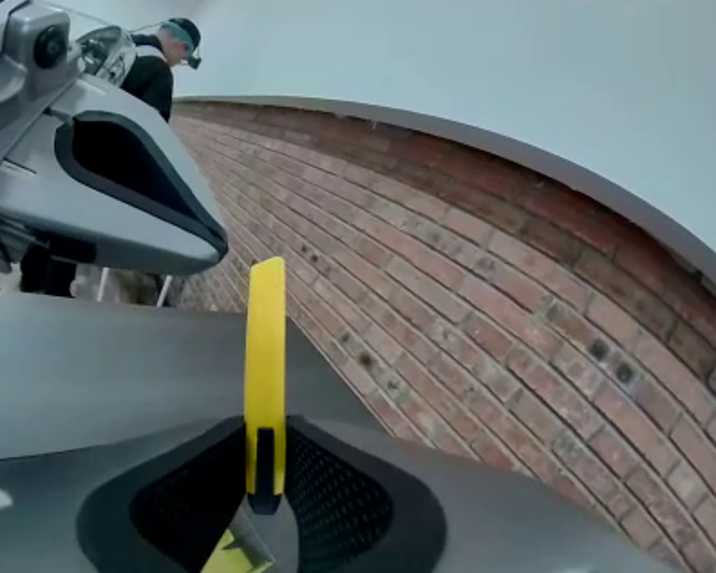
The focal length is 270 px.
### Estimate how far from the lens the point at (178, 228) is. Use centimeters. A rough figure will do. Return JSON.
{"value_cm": 10}

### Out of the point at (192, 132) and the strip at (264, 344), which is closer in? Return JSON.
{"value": "strip at (264, 344)"}

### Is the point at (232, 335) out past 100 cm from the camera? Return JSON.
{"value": false}

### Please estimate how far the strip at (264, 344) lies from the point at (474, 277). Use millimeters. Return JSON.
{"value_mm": 605}

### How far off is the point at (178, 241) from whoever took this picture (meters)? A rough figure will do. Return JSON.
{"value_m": 0.09}

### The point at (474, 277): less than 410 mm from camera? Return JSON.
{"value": false}

